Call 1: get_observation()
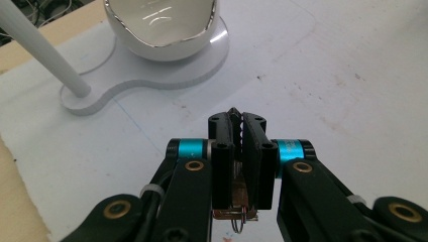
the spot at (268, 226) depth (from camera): 23.3 cm
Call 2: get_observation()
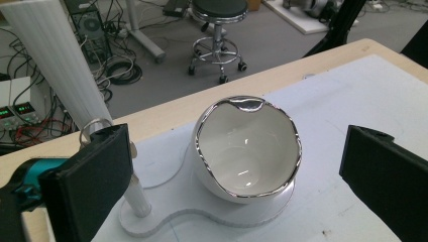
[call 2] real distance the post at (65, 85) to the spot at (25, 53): 191.4 cm
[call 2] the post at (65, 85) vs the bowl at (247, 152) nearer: the post
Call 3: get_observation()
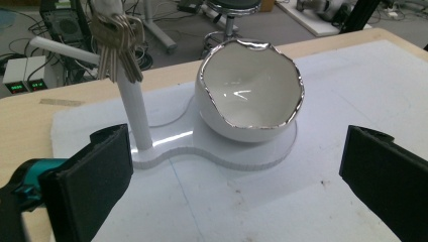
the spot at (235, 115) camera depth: 32.2 cm
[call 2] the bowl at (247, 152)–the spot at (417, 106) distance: 42.1 cm
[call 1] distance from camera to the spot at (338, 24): 36.2 cm
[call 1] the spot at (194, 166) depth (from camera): 7.5 cm
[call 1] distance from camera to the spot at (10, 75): 30.5 cm
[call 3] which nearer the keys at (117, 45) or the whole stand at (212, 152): the keys
